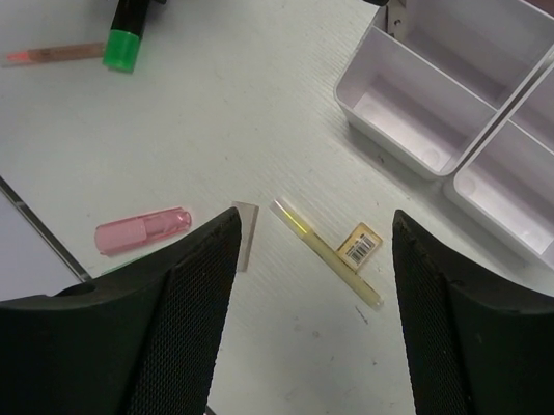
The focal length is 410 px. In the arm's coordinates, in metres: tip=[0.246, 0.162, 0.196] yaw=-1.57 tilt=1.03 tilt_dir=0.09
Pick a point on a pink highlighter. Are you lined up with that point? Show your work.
Pink highlighter: pixel (120, 236)
Going straight down, the gripper lands at: (355, 224)
Error right in the image ≈ -0.202 m
Error up in the image ≈ -0.012 m
Image right, in the arm's axes = (cos(yaw), sin(yaw)) = (cos(-1.57), sin(-1.57)) = (0.001, -1.000)
Image up, in the arm's axes = (-sin(yaw), cos(yaw)) = (1.000, 0.001)
Move = error right × image right + error up × image up = -0.202 × (0.001, -1.000) + (-0.012) × (1.000, 0.001) = (-0.012, 0.202) m
Target = tip + move = (0.246, 0.162) + (-0.012, 0.202) = (0.234, 0.364) m
Length of the move = √((-0.012)² + 0.202²) = 0.202 m
Lined up (within 0.02 m)? 0.202 ≥ 0.02, so no
